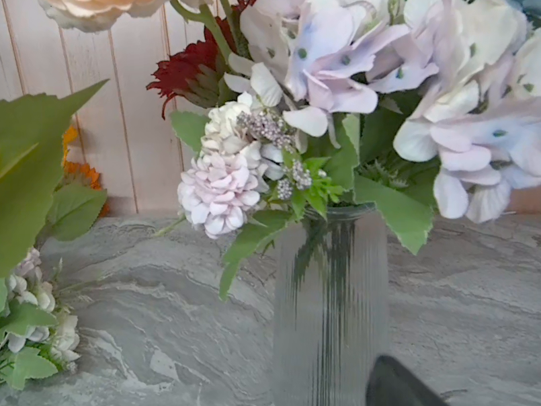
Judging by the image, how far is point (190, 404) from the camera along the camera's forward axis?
16.13 inches

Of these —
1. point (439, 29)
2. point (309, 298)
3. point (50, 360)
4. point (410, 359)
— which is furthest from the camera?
point (410, 359)

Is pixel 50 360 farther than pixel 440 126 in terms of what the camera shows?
Yes

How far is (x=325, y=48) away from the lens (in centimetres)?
19.6

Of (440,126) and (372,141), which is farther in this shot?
(372,141)

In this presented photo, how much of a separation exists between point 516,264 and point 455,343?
13.3 cm

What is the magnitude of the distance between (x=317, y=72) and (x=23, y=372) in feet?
1.126

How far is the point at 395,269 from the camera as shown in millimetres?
548

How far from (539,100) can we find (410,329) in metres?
0.330

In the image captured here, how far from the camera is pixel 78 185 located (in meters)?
0.576

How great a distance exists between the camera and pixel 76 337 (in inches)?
16.74

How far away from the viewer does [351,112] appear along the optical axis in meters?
0.192

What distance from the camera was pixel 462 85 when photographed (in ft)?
0.645

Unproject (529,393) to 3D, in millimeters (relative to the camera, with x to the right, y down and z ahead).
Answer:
(187, 131, 446)

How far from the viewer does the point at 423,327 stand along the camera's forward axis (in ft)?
1.607

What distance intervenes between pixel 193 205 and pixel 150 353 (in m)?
0.293

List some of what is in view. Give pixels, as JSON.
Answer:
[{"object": "clear ribbed glass vase", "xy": [330, 325]}]

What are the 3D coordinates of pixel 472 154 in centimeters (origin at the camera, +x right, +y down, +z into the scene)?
(7.3, -1.9, 20.0)
